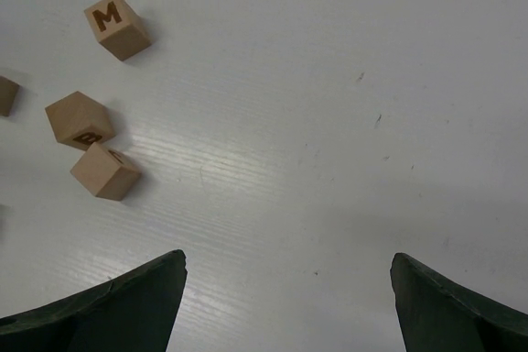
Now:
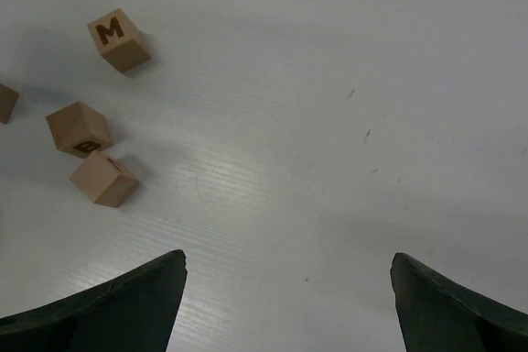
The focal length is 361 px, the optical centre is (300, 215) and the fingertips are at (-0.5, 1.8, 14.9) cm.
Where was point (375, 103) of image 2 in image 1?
[386, 86]
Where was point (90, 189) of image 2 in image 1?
[91, 182]
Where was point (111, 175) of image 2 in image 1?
[112, 167]
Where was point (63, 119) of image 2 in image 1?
[62, 110]
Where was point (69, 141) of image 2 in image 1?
[69, 133]
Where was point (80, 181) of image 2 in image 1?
[82, 173]
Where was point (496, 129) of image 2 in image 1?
[516, 112]
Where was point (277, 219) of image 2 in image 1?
[284, 210]
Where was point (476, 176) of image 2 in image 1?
[494, 162]
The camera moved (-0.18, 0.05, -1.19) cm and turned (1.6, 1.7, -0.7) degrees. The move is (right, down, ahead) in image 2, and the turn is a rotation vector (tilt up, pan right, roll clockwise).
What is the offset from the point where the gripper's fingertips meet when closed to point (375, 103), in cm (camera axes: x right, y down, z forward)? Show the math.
In image 1: (386, 86)
Lens distortion: small
With the camera's turn undone = (386, 86) rotated by (-1.6, -1.7, 0.7) degrees = (375, 99)
Parallax in y = 99 − 103 = -4 px, too small to triangulate
Depth by eye ≈ 28.3 cm
Right of the camera = (x − centre x) × depth ÷ focal length = (375 − 300) × 28.3 ÷ 361 = 5.9 cm
Down from the camera = (y − centre y) × depth ÷ focal length = (103 − 215) × 28.3 ÷ 361 = -8.8 cm
Offset = (right, down, depth) − fingertips = (5.9, -8.8, 28.3) − (-0.5, 1.8, 14.9) = (6.4, -10.6, 13.4) cm
Would closing now pinch that exact spot? no
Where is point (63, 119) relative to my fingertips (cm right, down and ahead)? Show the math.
In image 1: (62, 110)
Lens distortion: small
With the camera's turn undone = (62, 110) rotated by (-1.6, -1.7, 0.7) degrees = (50, 116)
Parallax in x = 50 − 63 = -13 px
Pixels from centre = 50 − 300 = -250 px
Depth = (focal length × move right − pixels from centre × move ahead) ÷ parallax = (361 × (-0.18) − (-250) × (-1.19)) ÷ (-13) = (-64.98 − 297.5) ÷ (-13) = -362.48 ÷ (-13) = 27.9 cm
Right of the camera ≈ -18.6 cm
Down from the camera ≈ -7.5 cm
Offset = (right, down, depth) − fingertips = (-18.6, -7.5, 27.9) − (-0.5, 1.8, 14.9) = (-18.1, -9.3, 13.0) cm
Would closing now pinch that exact spot? no
